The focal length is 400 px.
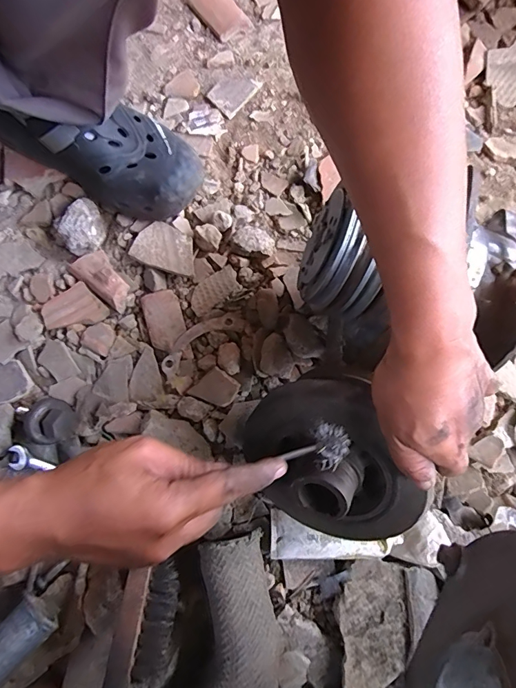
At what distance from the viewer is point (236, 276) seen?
0.490 m

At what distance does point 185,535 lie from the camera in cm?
24.8

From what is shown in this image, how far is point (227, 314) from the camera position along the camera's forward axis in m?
0.477

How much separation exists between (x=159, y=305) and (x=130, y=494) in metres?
0.283

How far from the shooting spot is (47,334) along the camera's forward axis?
0.473 meters

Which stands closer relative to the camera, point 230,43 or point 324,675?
point 324,675

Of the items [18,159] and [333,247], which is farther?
[18,159]

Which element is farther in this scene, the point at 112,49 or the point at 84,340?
the point at 84,340

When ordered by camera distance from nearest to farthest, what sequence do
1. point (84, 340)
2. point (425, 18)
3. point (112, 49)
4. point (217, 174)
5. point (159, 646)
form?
1. point (425, 18)
2. point (112, 49)
3. point (159, 646)
4. point (84, 340)
5. point (217, 174)

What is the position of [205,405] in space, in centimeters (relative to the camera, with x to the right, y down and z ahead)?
(-5.8, 6.8, 45.2)

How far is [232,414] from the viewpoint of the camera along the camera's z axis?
0.455 meters

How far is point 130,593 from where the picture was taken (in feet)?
1.176

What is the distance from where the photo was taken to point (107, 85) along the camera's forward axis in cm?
34.6

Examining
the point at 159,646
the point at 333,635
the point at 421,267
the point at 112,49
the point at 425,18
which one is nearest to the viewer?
the point at 425,18

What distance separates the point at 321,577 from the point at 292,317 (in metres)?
0.276

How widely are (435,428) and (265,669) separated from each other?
0.870ft

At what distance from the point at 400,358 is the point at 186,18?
1.962ft

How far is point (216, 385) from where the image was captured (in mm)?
452

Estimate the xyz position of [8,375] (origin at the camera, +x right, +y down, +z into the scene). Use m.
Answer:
(-0.282, 0.036, 0.456)

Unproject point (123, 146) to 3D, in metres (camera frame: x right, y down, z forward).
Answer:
(-0.153, -0.224, 0.456)

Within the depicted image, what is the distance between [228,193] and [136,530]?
0.420 meters

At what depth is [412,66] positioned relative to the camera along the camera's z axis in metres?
0.173

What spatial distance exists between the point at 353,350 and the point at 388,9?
292 mm
